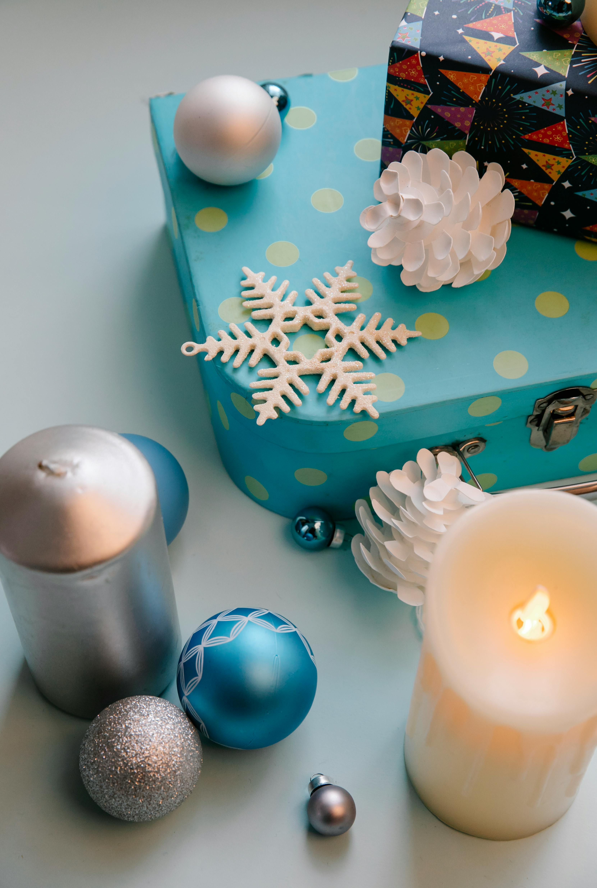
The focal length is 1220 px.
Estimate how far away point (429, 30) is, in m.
0.585
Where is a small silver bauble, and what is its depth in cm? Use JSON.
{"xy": [140, 758], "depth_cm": 48.4}
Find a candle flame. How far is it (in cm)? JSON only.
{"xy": [533, 617], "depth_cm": 42.4}
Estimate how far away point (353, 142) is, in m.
0.656
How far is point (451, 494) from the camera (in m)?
0.550
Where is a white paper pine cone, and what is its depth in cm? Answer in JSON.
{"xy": [439, 219], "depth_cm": 56.5}
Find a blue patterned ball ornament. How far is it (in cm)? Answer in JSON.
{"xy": [247, 678], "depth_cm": 50.0}
